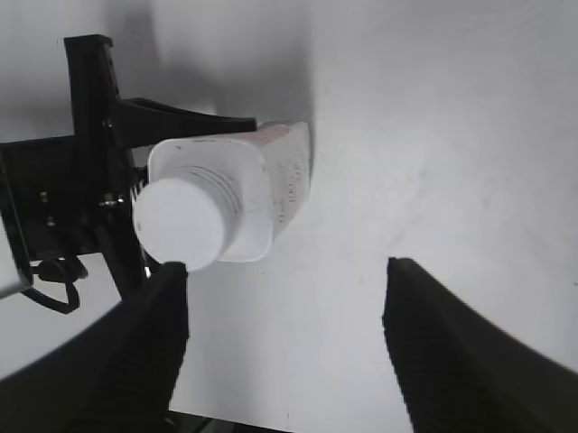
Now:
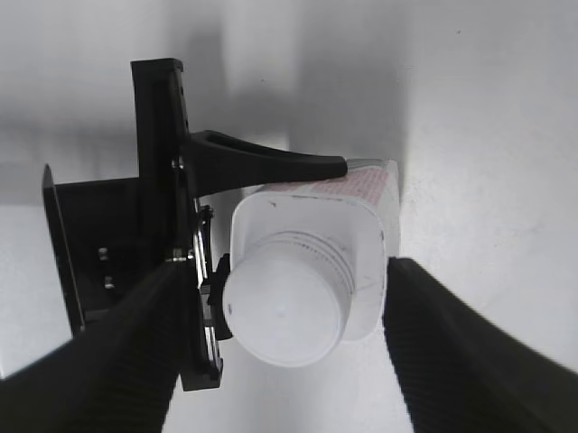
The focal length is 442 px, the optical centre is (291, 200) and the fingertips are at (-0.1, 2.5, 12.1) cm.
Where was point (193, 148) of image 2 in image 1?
[118, 108]
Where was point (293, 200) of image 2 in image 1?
[194, 144]
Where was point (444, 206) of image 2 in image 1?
[348, 159]
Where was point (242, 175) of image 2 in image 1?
[163, 131]
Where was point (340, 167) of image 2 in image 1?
[248, 124]
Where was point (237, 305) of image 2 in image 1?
[145, 223]
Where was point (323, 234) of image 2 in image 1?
[215, 167]
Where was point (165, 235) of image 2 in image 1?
[98, 184]
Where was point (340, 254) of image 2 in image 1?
[228, 183]
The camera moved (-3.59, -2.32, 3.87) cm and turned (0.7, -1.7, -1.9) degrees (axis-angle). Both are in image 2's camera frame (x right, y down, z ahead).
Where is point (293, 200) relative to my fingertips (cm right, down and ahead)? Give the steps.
Match in image 1: (194, 144)
Lens distortion: small
Without the rotation = (194, 144) rotated by (-0.7, 1.7, 1.9) degrees = (210, 147)
Parallax in x = 210 - 293 = -83 px
Pixels from centre = 210 - 291 = -81 px
Depth = (focal length · move right - pixels from centre · move ahead) / parallax = (442 · (-3.59) - (-81) · 3.87) / (-83) = (-1586.78 - (-313.47)) / (-83) = -1273.31 / (-83) = 15.3 cm
Right of the camera = (x - centre x) · depth / focal length = (293 - 291) · 15.3 / 442 = 0.1 cm
Down from the camera = (y - centre y) · depth / focal length = (200 - 200) · 15.3 / 442 = 0.0 cm
Offset = (right, down, depth) - fingertips = (0.1, 0.0, 15.3) - (-0.1, 2.5, 12.1) = (0.2, -2.5, 3.2) cm
Between the fingers? no
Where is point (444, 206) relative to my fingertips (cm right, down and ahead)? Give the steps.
Match in image 1: (348, 159)
Lens distortion: small
Without the rotation = (348, 159) rotated by (-0.7, 1.7, 1.9) degrees = (363, 166)
Parallax in x = 363 - 444 = -81 px
Pixels from centre = 363 - 291 = 72 px
Depth = (focal length · move right - pixels from centre · move ahead) / parallax = (442 · (-3.59) - 72 · 3.87) / (-81) = (-1586.78 - 278.64) / (-81) = -1865.42 / (-81) = 23.0 cm
Right of the camera = (x - centre x) · depth / focal length = (444 - 291) · 23.0 / 442 = 8.0 cm
Down from the camera = (y - centre y) · depth / focal length = (206 - 200) · 23.0 / 442 = 0.3 cm
Offset = (right, down, depth) - fingertips = (8.0, 0.3, 23.0) - (-0.1, 2.5, 12.1) = (8.1, -2.2, 10.9) cm
Between the fingers? no
